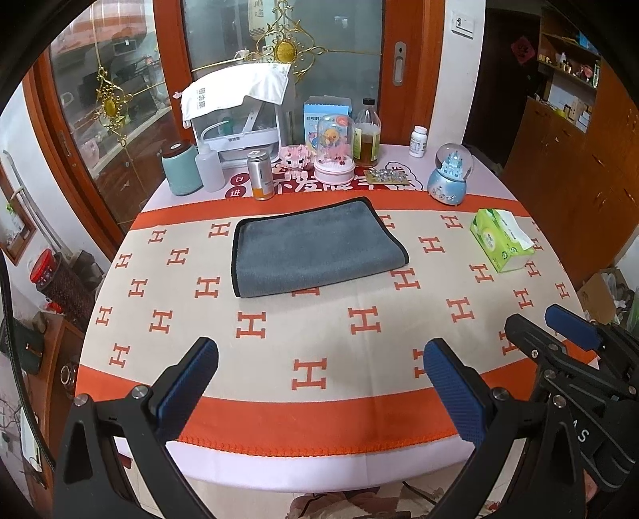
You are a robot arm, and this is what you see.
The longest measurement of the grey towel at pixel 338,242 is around 29.6 cm.
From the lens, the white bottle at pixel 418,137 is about 64.7 cm away.
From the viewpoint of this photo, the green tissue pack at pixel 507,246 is 38.2 cm away.
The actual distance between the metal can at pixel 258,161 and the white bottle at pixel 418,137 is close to 50.6 cm.
